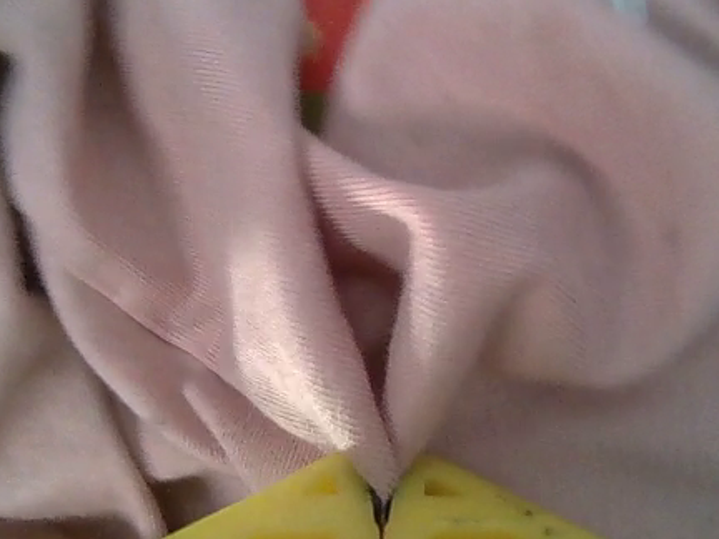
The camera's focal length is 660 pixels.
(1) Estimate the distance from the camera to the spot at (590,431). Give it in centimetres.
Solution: 10.2 centimetres
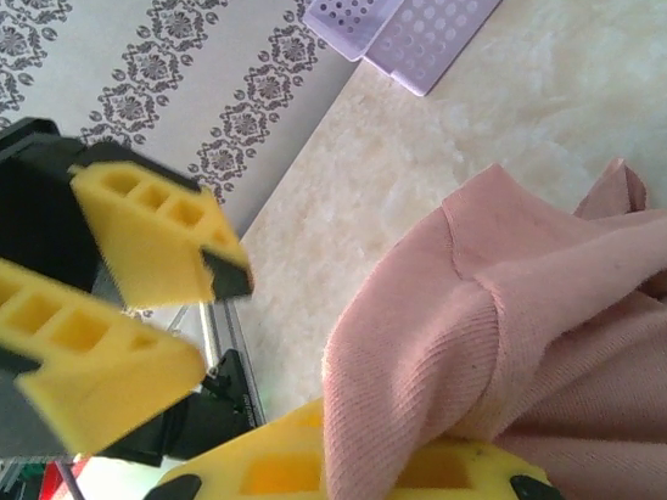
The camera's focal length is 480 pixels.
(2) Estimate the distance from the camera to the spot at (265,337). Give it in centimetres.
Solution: 51.5 centimetres
